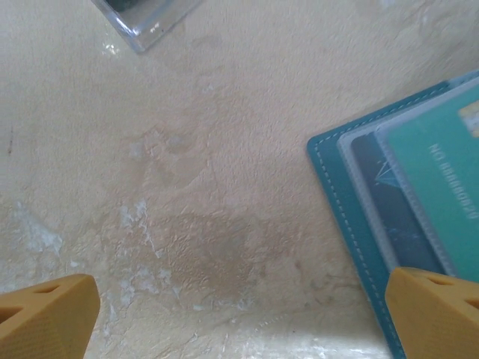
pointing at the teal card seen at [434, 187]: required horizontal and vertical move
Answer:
Right: 7.1 cm / up: 2.3 cm.
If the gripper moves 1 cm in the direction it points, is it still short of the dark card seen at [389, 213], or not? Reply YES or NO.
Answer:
YES.
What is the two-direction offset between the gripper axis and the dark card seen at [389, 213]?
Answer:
Right: 5.6 cm / up: 1.2 cm.
